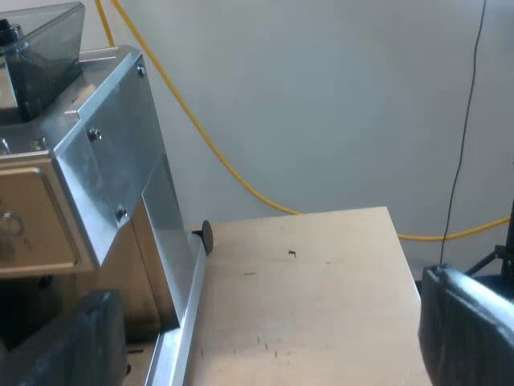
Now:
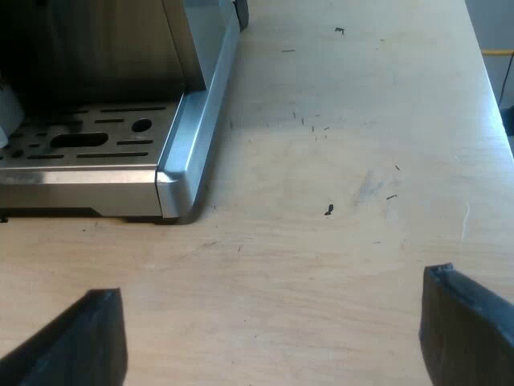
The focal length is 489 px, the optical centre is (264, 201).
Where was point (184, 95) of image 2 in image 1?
[160, 335]
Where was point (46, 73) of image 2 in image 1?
[35, 322]
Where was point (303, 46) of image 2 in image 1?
[262, 268]
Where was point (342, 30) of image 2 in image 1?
[294, 253]
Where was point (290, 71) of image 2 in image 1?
[252, 294]
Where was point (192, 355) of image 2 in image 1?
out of view
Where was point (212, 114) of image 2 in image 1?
[185, 349]
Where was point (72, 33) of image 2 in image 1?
[63, 291]
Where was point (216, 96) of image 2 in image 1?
[188, 330]
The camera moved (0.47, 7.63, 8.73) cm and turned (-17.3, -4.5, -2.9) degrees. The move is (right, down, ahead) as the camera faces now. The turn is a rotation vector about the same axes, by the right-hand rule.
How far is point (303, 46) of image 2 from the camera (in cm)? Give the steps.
Same point in image 1: (262, 268)
Lens distortion: small
With the camera's turn undone = (262, 268) rotated by (17.3, 4.5, 2.9) degrees = (301, 120)
Disparity in y = 120 − 46 = 74 px
Pixels from centre = 120 − 201 = -81 px
Depth = (focal length × move down − pixels from centre × move ahead) / disparity = (489 × 7.63 − (-81) × 8.73) / 74 = (3731.07 − (-707.13)) / 74 = 4438.2 / 74 = 60.0 cm
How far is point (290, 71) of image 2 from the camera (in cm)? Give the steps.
Same point in image 1: (252, 294)
Lens distortion: small
With the camera's turn undone = (252, 294) rotated by (17.3, 4.5, 2.9) degrees = (290, 145)
Disparity in y = 145 − 71 = 74 px
Pixels from centre = 145 − 201 = -56 px
Depth = (focal length × move down − pixels from centre × move ahead) / disparity = (489 × 7.63 − (-56) × 8.73) / 74 = (3731.07 − (-488.88)) / 74 = 4219.95 / 74 = 57.0 cm
